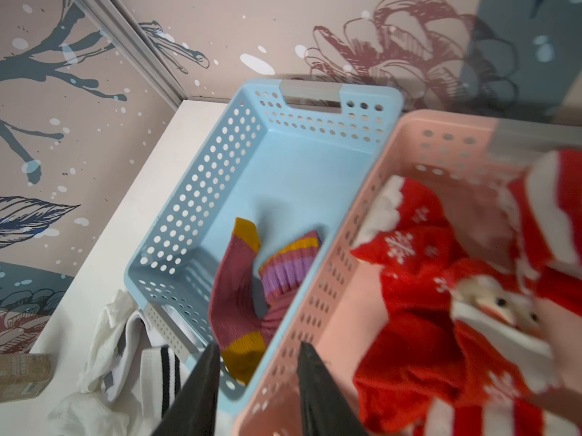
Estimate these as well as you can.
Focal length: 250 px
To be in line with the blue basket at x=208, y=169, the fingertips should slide 69 mm left.
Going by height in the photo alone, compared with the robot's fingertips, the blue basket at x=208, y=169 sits higher.
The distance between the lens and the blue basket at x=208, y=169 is 341 mm.
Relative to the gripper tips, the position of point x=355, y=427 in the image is lower.
